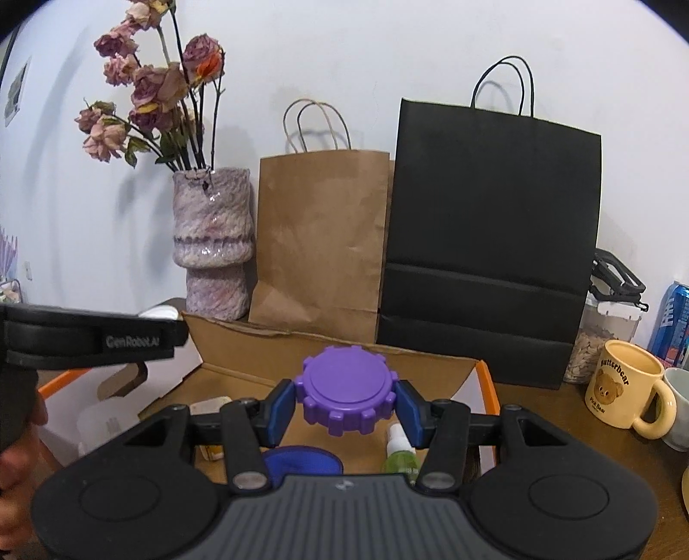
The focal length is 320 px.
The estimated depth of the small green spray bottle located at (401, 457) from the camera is 216 mm.
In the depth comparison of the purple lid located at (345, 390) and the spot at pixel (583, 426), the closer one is the purple lid located at (345, 390).
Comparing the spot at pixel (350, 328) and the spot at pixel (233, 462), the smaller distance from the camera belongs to the spot at pixel (233, 462).
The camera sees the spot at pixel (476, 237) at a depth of 335 mm.
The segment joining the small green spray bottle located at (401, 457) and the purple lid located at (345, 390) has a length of 111 mm.
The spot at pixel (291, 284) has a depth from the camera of 468 mm.
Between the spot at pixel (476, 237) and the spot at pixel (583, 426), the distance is 256 mm.
